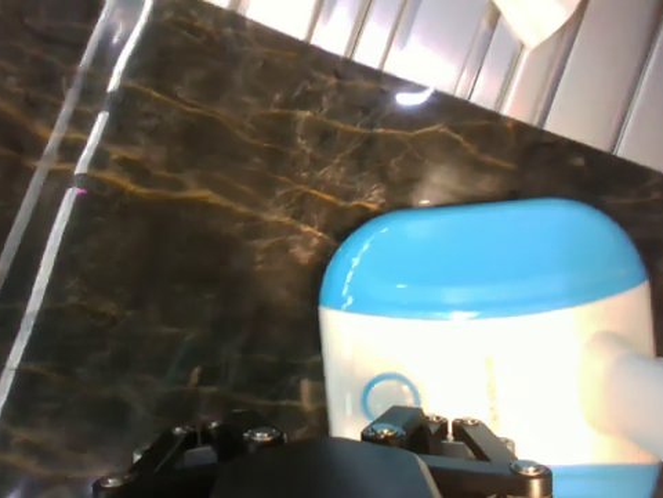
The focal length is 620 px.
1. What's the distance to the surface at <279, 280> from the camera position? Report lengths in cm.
Around 31 cm.
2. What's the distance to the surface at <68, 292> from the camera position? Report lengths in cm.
Around 31 cm.
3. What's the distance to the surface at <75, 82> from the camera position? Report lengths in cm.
Around 30 cm.
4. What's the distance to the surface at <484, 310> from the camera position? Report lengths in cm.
Around 29 cm.
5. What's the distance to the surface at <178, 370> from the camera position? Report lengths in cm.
Around 31 cm.
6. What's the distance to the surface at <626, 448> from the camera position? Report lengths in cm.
Around 29 cm.
